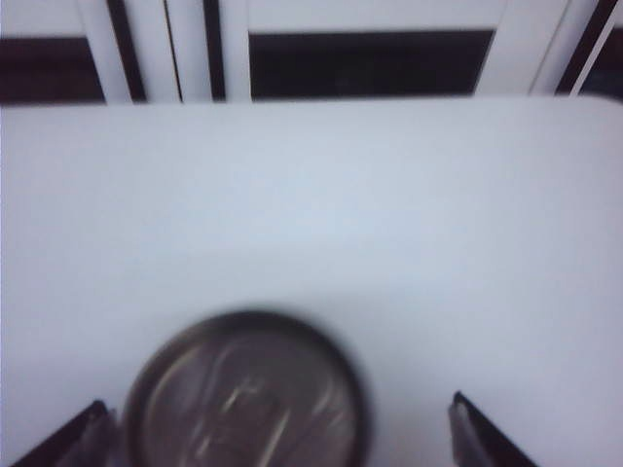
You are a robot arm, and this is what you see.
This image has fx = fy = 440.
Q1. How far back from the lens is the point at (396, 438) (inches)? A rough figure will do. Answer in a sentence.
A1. The point at (396, 438) appears at a camera distance of 8 inches.

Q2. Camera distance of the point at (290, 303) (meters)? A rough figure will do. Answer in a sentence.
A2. The point at (290, 303) is at a depth of 0.26 meters.

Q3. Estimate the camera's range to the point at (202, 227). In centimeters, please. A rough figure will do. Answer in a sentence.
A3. The point at (202, 227) is at a depth of 30 centimeters.

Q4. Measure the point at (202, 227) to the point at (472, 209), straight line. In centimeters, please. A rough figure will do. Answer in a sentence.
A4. A straight line from the point at (202, 227) to the point at (472, 209) would be 20 centimeters long.

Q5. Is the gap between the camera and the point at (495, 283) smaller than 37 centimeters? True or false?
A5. True.

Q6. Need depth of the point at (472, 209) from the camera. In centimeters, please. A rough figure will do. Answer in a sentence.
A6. The camera is separated from the point at (472, 209) by 33 centimeters.

